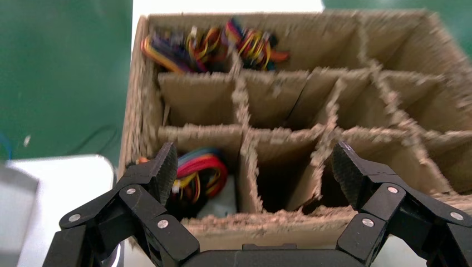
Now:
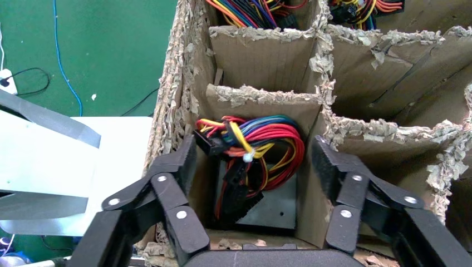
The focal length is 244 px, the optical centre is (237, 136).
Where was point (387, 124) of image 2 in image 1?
[284, 130]
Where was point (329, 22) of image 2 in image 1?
[242, 68]
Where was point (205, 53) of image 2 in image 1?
[156, 93]
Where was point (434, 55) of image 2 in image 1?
[310, 86]
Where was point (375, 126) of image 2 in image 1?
[276, 133]
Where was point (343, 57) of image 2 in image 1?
[255, 90]
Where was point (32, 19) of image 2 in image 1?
out of view
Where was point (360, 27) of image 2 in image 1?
[263, 69]
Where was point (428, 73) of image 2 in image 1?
[311, 97]
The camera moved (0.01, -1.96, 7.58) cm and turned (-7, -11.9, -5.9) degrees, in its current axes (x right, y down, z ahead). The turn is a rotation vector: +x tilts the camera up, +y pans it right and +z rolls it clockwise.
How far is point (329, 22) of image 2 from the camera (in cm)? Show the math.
Match in image 1: (242, 68)
Lens distortion: small
Corrected for the turn = (242, 68) rotated by (7, 11.9, 5.9) degrees = (304, 36)
Shift in x = 304 − 329 = -25 px
Pixels from centre = 304 − 237 = 67 px
Depth = (focal length × move right − pixels from centre × move ahead) ÷ shift = (244 × 0.01 − 67 × 7.58) ÷ (-25) = (2.44 − 507.86) ÷ (-25) = -505.42 ÷ (-25) = 20.2 cm
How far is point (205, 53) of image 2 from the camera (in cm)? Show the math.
Match in image 1: (156, 93)
Lens distortion: small
Corrected for the turn = (156, 93) rotated by (7, 11.9, 5.9) degrees = (214, 58)
Shift in x = 214 − 205 = 9 px, too small to triangulate
Depth by eye ≈ 20.3 cm
